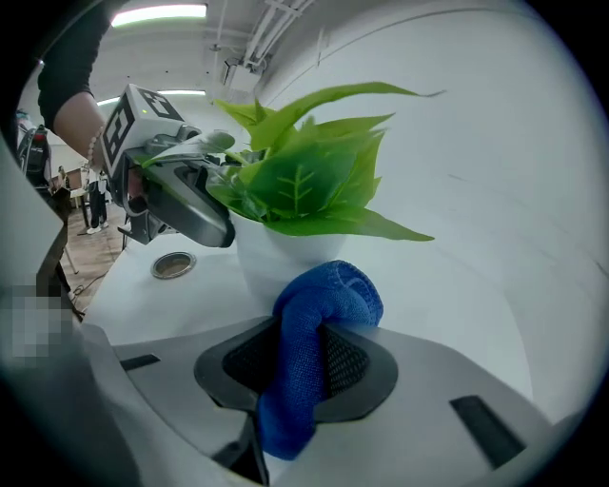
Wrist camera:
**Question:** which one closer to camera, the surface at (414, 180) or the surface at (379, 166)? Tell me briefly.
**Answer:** The surface at (414, 180), by the look of it.

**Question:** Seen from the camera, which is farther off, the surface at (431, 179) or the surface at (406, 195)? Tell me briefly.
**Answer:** Probably the surface at (406, 195).

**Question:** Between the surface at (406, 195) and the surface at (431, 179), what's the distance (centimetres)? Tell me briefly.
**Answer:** About 13.0cm apart.

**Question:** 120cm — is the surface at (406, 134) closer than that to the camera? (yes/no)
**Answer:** Yes.

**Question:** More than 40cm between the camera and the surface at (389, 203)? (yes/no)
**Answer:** Yes.

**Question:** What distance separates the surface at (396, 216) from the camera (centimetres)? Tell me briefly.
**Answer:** Its depth is about 61.2cm.

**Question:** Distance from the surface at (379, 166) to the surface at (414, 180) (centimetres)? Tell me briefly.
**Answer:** 20.4cm or so.

